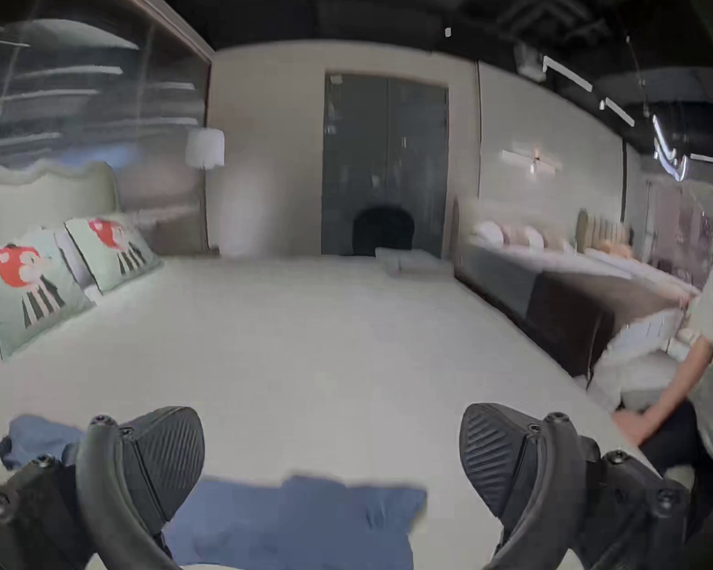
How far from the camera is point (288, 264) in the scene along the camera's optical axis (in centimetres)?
121.7

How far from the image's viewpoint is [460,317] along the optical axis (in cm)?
74.4

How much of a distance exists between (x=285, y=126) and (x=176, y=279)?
229.9 cm

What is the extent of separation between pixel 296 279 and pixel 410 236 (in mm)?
1224

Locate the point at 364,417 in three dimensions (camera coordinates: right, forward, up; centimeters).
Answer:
(1.4, 37.4, -20.6)

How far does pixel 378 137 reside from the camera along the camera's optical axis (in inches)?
102.07

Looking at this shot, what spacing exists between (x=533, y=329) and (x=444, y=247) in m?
1.72

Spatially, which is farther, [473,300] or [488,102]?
[488,102]

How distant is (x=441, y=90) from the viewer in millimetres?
2442

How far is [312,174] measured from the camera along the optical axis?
2649 millimetres

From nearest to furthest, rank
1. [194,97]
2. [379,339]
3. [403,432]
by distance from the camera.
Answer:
[403,432], [379,339], [194,97]

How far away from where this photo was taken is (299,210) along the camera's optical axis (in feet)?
9.05

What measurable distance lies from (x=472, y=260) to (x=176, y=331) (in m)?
2.65

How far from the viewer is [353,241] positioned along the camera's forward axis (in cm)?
203.7

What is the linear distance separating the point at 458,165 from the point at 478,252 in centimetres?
113.6

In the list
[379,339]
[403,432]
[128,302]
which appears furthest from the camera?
[128,302]

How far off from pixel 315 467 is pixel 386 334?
1.273 ft

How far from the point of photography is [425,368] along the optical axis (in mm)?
505

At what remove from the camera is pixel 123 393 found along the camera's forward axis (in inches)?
12.51

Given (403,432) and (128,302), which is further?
(128,302)

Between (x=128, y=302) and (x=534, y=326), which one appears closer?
(x=128, y=302)

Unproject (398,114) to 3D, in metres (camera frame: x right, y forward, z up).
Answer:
(0.503, 2.521, 1.914)

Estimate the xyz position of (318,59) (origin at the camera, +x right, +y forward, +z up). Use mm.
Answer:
(-372, 2201, 2550)
